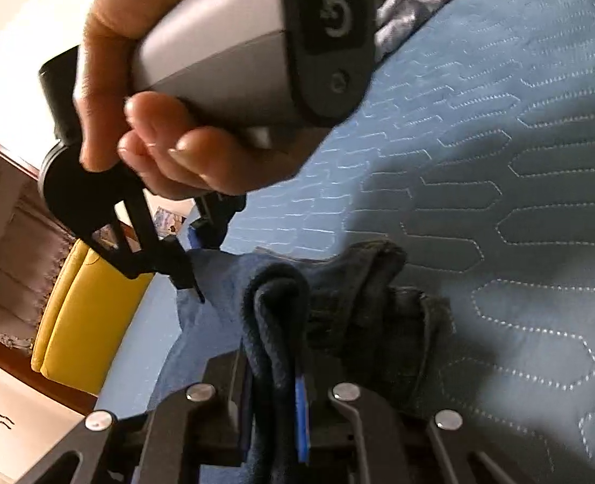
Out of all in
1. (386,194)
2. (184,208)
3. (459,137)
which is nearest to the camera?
(459,137)

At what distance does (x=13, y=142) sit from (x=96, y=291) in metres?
1.483

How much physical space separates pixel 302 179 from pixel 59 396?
115.03 inches

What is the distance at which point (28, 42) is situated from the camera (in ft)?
4.545

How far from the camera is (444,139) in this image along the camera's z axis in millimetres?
182

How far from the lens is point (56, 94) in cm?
10.9

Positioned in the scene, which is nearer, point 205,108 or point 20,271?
point 205,108

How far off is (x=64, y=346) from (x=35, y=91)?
183.3 cm

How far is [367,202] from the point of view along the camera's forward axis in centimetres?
22.3

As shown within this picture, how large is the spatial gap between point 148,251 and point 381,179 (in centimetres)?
16.5

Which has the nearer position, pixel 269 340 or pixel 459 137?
pixel 269 340

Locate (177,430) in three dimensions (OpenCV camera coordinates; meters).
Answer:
(-0.027, 0.043, 0.062)

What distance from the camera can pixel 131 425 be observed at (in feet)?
0.223

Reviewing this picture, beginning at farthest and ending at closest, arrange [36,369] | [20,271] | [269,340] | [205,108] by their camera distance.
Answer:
[20,271], [36,369], [269,340], [205,108]

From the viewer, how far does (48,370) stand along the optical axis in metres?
1.319

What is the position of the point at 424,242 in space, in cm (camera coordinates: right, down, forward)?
(6.3, 0.0, 15.7)

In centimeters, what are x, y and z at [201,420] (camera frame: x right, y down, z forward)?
(-2.4, 4.5, 7.2)

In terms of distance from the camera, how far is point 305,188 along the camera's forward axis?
348mm

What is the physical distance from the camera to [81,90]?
0.082 metres

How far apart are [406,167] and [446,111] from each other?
50mm

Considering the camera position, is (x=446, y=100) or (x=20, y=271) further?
(x=20, y=271)

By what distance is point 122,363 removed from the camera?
103.6 centimetres

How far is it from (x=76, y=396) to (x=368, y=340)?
311.3cm
